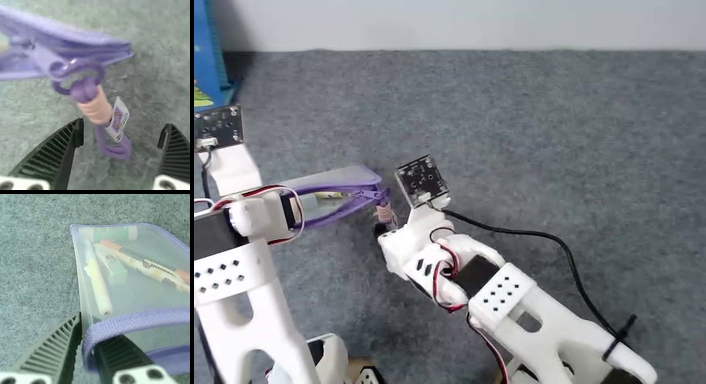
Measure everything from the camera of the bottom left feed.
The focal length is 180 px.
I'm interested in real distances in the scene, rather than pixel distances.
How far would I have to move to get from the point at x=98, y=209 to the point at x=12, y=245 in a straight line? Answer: 14.0cm
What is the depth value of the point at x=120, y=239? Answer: 24.8cm
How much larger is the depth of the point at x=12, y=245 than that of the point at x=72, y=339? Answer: 17.1cm
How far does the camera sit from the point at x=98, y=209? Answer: 27.3cm
